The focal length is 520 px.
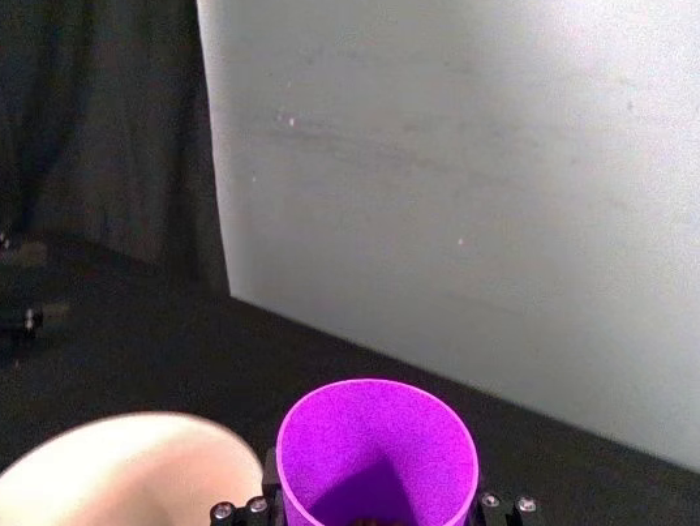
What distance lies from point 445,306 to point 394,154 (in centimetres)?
24.5

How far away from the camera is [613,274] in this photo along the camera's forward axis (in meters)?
0.664

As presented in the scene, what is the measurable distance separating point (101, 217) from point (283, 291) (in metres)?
0.353

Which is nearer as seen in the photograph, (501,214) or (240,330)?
(240,330)

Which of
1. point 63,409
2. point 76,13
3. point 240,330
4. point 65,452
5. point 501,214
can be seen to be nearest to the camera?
point 65,452

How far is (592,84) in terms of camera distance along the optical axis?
2.036 ft

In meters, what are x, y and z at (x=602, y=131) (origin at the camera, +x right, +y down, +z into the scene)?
(0.304, -0.158, 0.627)

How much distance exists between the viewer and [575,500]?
0.356 meters

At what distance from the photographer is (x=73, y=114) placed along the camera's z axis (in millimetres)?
820

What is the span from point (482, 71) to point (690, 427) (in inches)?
21.06

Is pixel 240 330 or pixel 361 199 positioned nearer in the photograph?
pixel 240 330

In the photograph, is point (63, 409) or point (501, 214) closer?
point (63, 409)

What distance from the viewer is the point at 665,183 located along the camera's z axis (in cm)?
60.7

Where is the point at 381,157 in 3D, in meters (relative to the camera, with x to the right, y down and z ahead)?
(0.048, -0.162, 0.794)

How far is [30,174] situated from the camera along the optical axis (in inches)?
31.63

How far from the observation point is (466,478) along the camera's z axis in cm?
14.2

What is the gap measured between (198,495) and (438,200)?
564 millimetres

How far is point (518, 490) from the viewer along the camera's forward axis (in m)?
0.361

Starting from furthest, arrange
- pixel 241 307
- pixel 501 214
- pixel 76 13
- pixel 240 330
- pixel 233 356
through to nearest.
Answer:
pixel 76 13 > pixel 501 214 > pixel 241 307 > pixel 240 330 > pixel 233 356

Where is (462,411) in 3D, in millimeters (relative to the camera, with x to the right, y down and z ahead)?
(96, 127, 437)

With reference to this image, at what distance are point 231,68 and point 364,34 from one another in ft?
0.904

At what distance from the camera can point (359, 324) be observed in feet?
2.971

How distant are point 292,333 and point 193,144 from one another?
0.467 meters
